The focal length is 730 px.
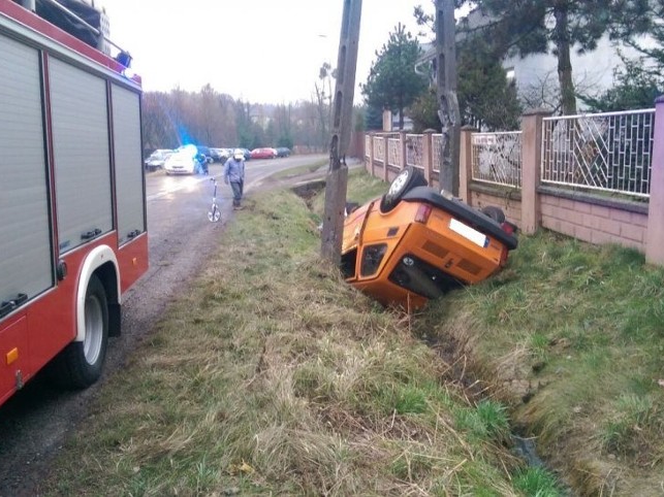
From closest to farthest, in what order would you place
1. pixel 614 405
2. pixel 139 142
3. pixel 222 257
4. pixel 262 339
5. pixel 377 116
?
pixel 614 405, pixel 262 339, pixel 139 142, pixel 222 257, pixel 377 116

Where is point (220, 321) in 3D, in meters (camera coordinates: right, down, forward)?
(-1.03, 0.67, 6.73)

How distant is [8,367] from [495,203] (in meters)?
8.64

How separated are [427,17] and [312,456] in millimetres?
14595

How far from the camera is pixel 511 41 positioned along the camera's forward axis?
1567 centimetres

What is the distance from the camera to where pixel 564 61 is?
15.6 m

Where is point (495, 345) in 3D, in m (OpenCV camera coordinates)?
(1.49, 0.89, 6.64)

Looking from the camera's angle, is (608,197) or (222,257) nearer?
(608,197)

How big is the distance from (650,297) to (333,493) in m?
3.62

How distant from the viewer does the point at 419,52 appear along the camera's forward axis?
3856 centimetres

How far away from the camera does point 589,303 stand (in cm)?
647

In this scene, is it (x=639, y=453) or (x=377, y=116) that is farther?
(x=377, y=116)

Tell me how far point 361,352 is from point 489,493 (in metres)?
2.02

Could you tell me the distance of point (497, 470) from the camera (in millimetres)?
4281

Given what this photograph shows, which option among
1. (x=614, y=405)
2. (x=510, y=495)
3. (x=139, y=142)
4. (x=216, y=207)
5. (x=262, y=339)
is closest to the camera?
(x=510, y=495)

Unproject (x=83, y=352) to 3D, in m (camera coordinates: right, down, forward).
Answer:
(-1.73, 0.72, 5.08)

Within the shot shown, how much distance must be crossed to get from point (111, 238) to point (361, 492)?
3.25 metres

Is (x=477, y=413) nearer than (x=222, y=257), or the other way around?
(x=477, y=413)

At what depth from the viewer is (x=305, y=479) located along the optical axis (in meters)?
3.68

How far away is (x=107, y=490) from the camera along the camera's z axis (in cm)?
359

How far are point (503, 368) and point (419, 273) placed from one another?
6.99 feet

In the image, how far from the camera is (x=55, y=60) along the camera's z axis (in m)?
4.56

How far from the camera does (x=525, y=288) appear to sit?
7.54 m
